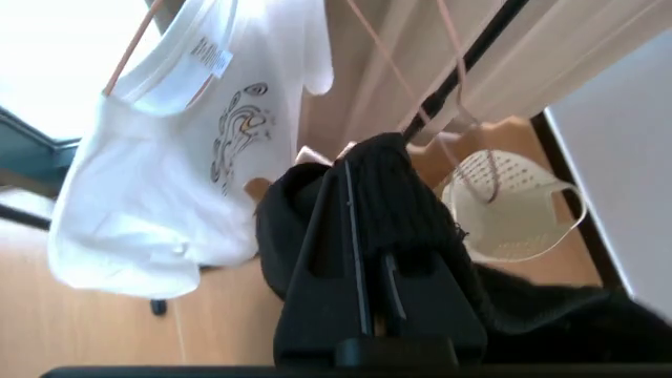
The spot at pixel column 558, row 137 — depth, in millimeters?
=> 1507 mm
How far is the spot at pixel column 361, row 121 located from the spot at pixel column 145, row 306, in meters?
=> 0.999 m
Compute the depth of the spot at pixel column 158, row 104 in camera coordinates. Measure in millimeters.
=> 297 mm
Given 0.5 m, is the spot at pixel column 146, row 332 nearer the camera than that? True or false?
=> false
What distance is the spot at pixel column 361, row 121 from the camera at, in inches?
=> 48.0 in
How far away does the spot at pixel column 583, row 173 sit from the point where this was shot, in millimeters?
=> 1431 mm
